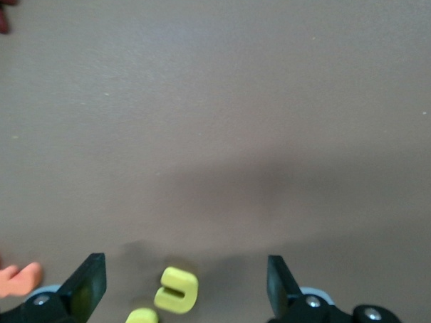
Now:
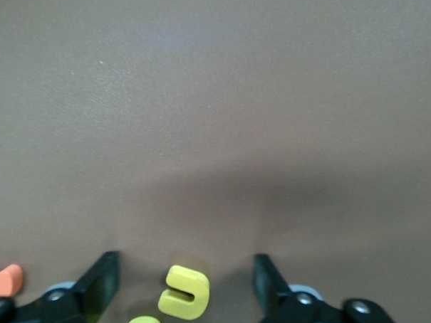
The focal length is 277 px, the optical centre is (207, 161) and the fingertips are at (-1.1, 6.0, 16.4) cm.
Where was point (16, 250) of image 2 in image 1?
[37, 248]
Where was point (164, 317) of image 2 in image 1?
[159, 311]
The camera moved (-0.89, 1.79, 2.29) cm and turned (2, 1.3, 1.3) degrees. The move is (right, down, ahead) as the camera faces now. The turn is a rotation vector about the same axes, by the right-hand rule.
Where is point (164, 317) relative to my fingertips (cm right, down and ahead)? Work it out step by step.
Same point in image 1: (159, 311)
Lens distortion: small
Without the rotation = (159, 311) rotated by (-2, -1.3, -1.3) degrees = (155, 326)
Shift in x = 155 - 164 = -9 px, too small to triangulate
Depth ≈ 15.0 cm
Right of the camera ≈ -2.3 cm
Down from the camera ≈ 8.6 cm
Offset = (right, down, depth) - fingertips = (-2.3, 8.6, 15.0) - (-1.1, 6.0, 16.4) = (-1.2, 2.6, -1.4) cm
Between the fingers? no
